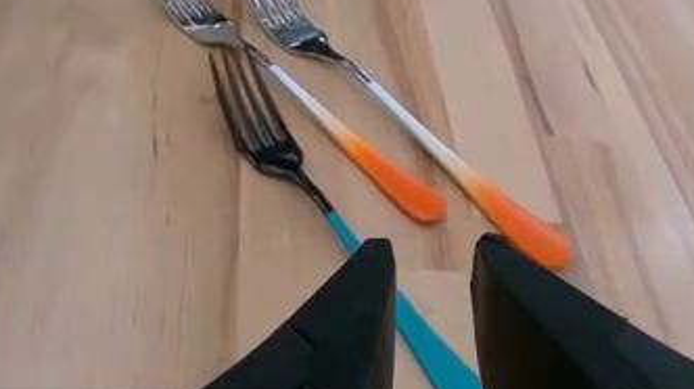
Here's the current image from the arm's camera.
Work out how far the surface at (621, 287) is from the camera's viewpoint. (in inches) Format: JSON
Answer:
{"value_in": 10.6}
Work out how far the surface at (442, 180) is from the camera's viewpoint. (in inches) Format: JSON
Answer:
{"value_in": 11.1}
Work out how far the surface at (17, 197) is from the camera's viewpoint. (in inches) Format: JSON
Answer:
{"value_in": 8.9}
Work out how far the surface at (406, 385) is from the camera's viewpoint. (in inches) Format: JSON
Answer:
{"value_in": 8.7}
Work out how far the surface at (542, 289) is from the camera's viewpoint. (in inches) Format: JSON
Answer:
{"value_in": 3.4}
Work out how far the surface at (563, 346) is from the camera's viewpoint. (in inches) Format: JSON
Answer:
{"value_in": 2.9}
